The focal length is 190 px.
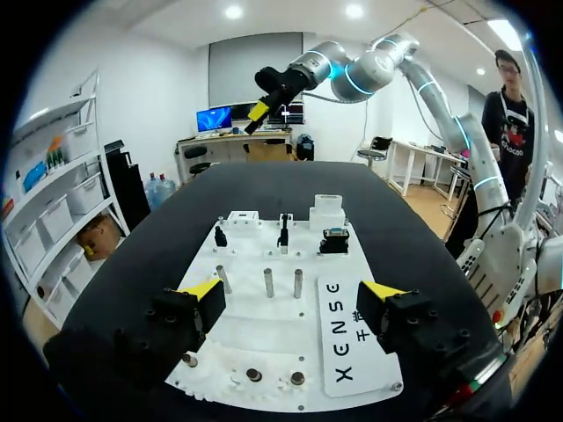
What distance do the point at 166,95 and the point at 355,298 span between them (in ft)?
9.681

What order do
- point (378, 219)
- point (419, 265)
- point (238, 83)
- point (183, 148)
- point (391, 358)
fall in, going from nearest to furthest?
point (391, 358), point (419, 265), point (378, 219), point (183, 148), point (238, 83)

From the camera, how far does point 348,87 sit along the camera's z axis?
36.4 centimetres

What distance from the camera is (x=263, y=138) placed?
2.345m

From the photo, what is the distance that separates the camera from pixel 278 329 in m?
0.160

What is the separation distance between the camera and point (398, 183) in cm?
283.8

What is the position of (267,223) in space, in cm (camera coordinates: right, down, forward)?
(-4.0, 1.6, 33.5)

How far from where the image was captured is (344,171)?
663mm

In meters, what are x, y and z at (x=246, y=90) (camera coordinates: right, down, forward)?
(-0.750, -2.162, 2.621)

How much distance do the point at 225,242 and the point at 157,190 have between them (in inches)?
74.17

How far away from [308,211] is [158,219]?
35.3 centimetres

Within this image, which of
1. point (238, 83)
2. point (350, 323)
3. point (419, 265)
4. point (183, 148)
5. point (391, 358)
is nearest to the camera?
point (391, 358)

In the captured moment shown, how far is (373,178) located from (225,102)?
3.178 meters

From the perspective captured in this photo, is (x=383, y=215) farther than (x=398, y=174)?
No

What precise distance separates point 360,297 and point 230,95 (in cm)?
353.7

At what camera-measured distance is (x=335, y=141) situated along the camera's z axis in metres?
2.798

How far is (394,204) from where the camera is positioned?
0.427m

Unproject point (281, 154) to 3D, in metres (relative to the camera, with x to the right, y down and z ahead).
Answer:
(-0.083, -0.558, 1.644)

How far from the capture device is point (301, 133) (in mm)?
2759

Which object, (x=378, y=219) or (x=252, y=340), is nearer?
(x=252, y=340)

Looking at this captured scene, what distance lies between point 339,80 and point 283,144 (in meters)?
1.285

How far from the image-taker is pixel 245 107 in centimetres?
267.3

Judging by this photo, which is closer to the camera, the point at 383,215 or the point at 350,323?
the point at 350,323
